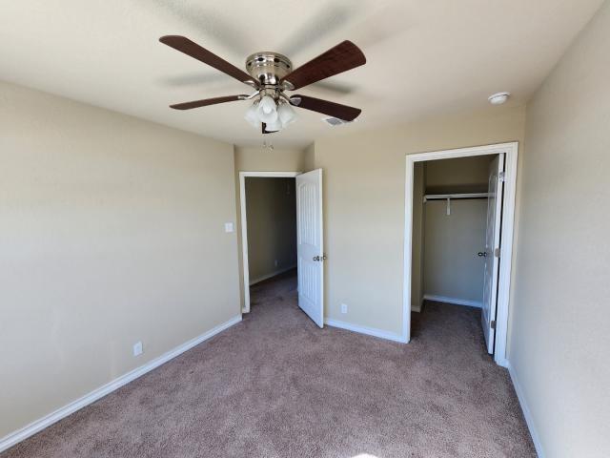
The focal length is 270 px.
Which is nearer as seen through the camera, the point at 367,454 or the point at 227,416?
the point at 367,454

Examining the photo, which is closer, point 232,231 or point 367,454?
point 367,454

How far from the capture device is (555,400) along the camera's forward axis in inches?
56.9

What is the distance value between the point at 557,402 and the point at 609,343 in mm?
677

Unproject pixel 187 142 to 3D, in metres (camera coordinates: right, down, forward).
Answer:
(-1.25, -0.91, 2.82)

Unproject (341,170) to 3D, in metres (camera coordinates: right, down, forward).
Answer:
(0.43, -0.69, 3.13)

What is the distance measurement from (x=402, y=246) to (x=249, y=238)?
309 cm

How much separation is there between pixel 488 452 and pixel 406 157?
93.5 inches

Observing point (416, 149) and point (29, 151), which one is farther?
point (416, 149)

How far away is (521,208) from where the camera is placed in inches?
89.3

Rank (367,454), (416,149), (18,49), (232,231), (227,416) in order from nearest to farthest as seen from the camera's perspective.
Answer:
(18,49) → (367,454) → (227,416) → (416,149) → (232,231)

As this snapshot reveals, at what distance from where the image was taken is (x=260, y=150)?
11.9 ft

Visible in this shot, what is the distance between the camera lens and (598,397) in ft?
3.46

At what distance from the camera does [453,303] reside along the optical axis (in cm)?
400

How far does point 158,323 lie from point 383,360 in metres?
2.25

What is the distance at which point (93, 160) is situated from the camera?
2100mm

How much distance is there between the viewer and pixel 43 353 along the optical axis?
6.19 ft

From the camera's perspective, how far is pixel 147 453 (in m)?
1.70

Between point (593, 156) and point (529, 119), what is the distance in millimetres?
1221

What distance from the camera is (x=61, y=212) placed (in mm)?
1931

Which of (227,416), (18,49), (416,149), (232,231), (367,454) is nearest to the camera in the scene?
(18,49)

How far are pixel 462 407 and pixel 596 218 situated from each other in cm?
164

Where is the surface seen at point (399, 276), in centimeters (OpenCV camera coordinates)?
(103, 51, 289)
